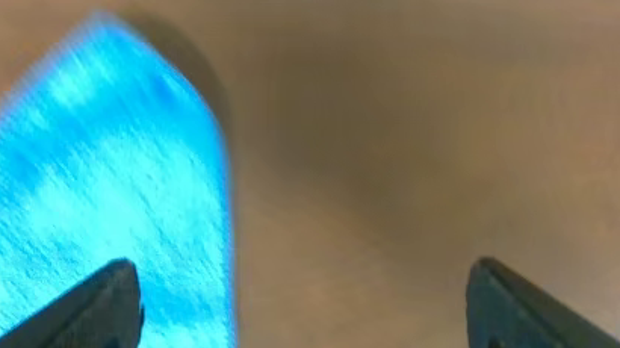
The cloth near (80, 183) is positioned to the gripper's left.
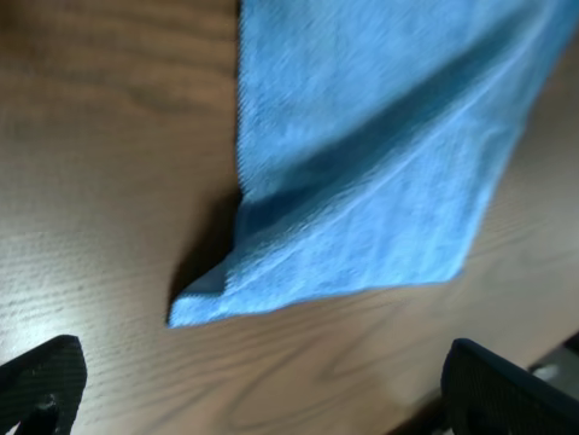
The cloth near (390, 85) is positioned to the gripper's right.
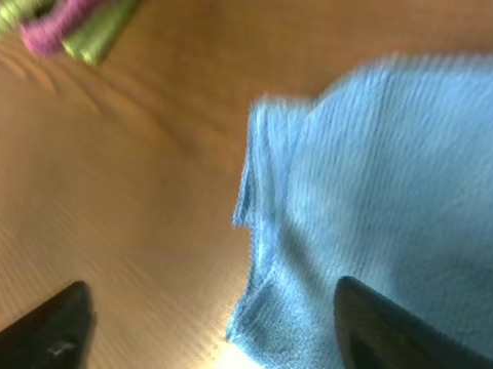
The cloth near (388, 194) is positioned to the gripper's right.
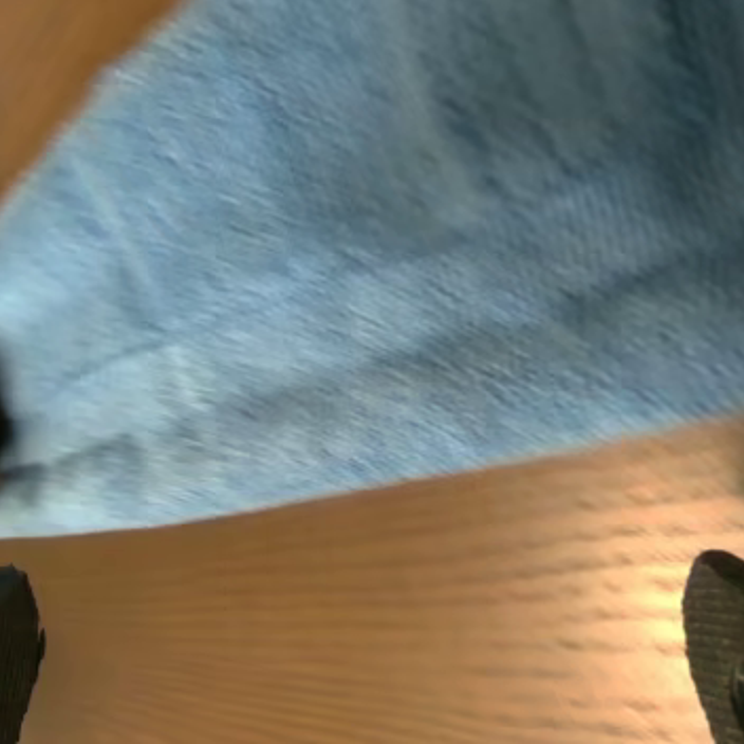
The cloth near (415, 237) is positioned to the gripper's right.
